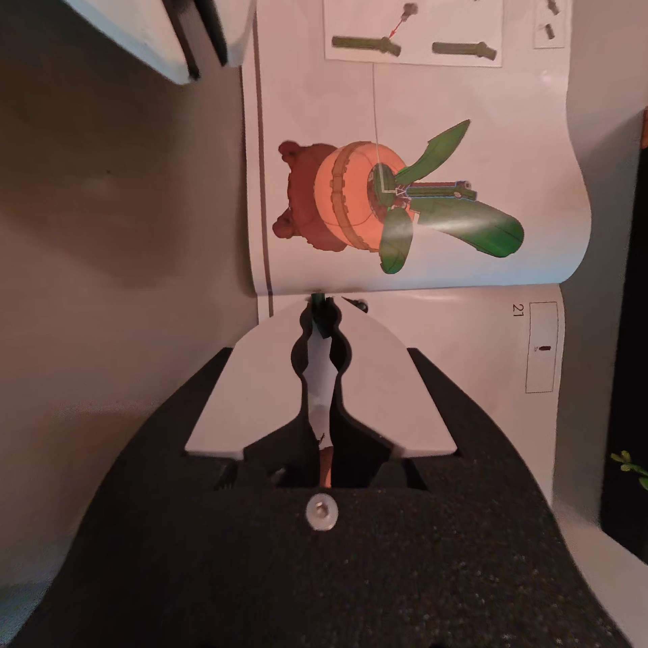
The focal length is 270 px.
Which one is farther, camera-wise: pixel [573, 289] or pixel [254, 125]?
pixel [573, 289]
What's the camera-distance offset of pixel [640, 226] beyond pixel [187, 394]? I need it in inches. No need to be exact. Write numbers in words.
three inches
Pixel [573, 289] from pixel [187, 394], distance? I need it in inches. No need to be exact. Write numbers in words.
eight inches
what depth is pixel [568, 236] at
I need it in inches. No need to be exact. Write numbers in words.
six inches
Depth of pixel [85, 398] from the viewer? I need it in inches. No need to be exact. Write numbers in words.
six inches
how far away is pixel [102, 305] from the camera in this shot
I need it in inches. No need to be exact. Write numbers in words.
five inches
